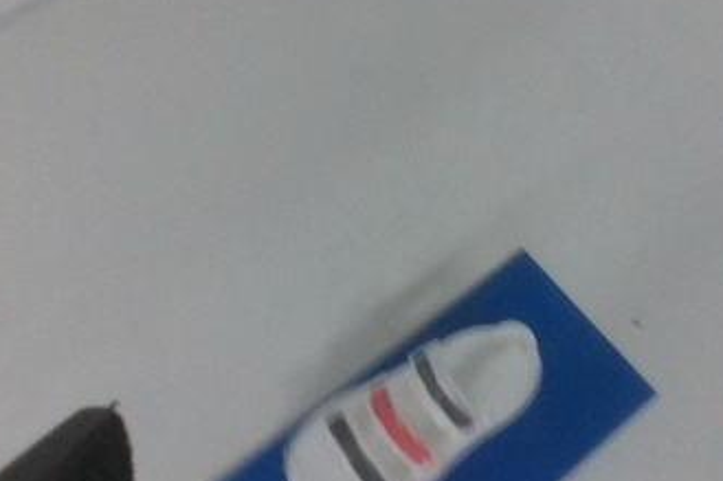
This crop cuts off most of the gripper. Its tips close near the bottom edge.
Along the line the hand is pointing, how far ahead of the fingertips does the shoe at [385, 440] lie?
9.8 in

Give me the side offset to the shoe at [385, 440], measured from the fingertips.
left: 0.4 in

